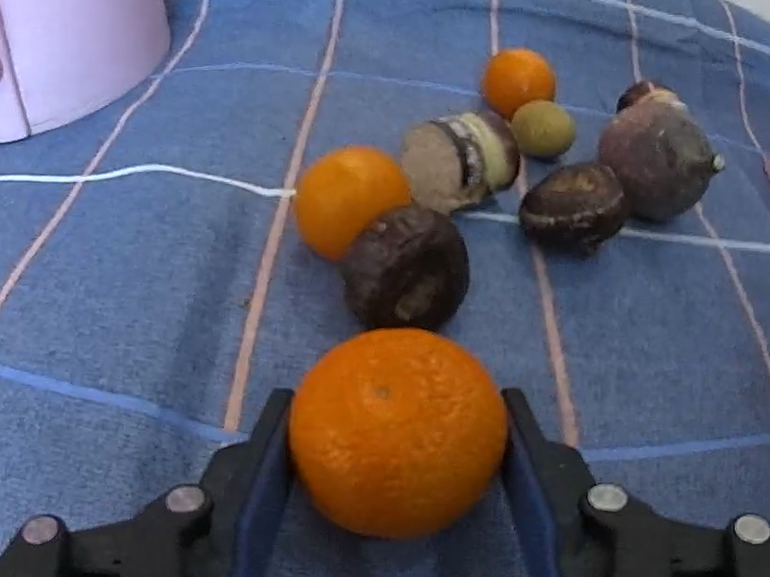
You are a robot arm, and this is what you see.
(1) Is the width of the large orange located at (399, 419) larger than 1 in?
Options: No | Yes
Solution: Yes
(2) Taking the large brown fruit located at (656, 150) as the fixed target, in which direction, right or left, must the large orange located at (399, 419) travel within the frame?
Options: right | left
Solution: right
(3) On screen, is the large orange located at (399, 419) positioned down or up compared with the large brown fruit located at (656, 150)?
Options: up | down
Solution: down
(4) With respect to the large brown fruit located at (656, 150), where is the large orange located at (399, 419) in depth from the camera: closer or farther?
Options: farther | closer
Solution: closer
